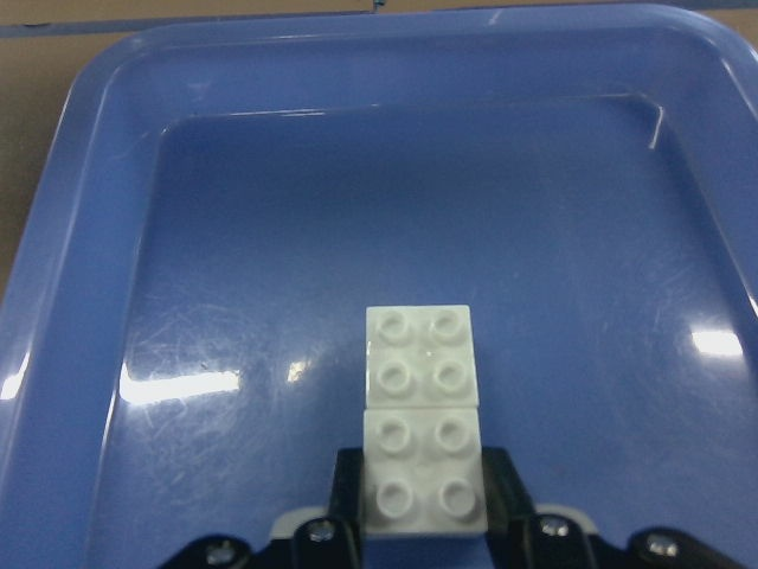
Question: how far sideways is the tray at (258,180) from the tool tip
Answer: Just about 6.1 cm to the left.

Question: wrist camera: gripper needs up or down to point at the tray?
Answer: I'd say up.

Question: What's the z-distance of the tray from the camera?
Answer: The camera is 21.7 cm from the tray.

